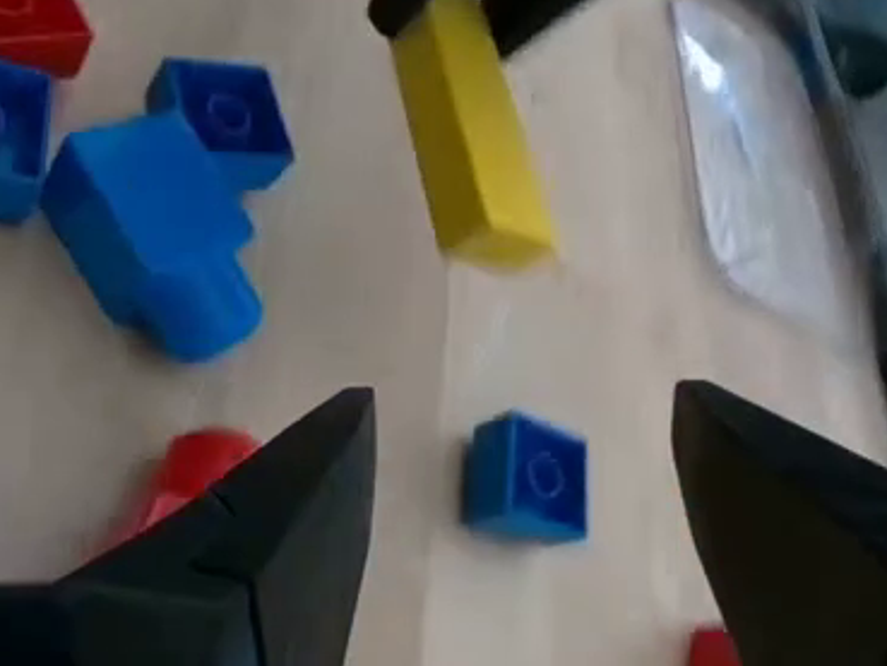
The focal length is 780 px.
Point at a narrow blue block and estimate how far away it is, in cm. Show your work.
Position in the image: (212, 92)
Edges: (172, 59), (288, 164)
Span in the image = √((288 - 172)² + (164 - 59)²) = 156 px
Physical span ≈ 4.2 cm
Distance from the camera = focal length × physical span / span in the image = 780 × 4.2 / 156 = 21.0 cm
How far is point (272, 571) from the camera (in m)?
0.061
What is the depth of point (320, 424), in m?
0.090
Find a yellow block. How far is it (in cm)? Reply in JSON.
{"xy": [486, 200], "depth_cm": 15.9}
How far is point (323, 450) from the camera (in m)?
0.082
